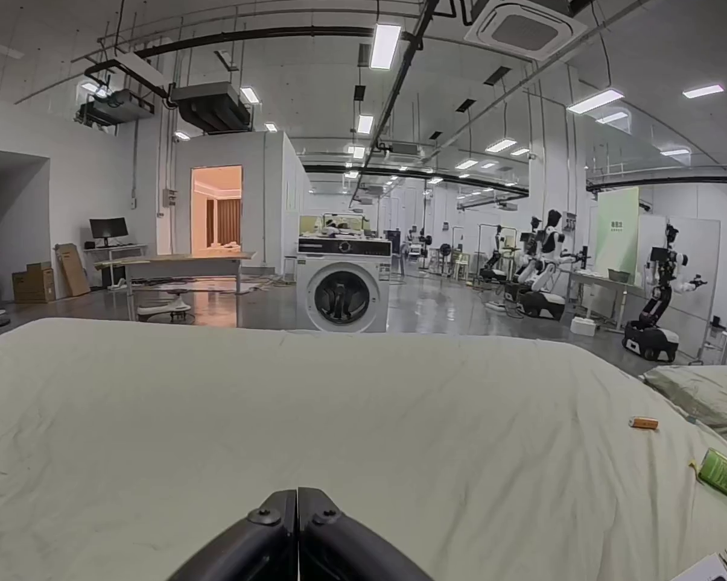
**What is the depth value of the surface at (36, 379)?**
The camera is 467 millimetres from the surface at (36, 379).

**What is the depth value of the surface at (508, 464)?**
The camera is 409 millimetres from the surface at (508, 464).

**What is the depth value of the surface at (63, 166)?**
The camera is 3846 millimetres from the surface at (63, 166).

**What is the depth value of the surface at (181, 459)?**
The camera is 352 millimetres from the surface at (181, 459).

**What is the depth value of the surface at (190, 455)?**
The camera is 364 millimetres from the surface at (190, 455).

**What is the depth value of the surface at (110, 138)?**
The camera is 4963 millimetres from the surface at (110, 138).

